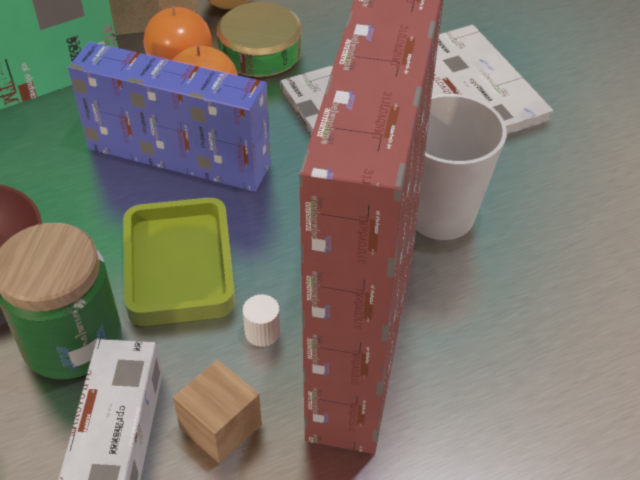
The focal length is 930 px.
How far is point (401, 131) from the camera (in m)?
0.483
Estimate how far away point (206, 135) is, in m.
0.796
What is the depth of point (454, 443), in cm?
66.7
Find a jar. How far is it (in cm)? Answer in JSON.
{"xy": [56, 298], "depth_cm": 62.9}
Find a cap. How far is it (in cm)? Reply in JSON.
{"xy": [261, 320], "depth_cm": 70.0}
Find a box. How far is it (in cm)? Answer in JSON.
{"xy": [363, 214], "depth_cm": 47.6}
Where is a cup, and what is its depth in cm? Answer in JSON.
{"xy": [457, 181], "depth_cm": 72.6}
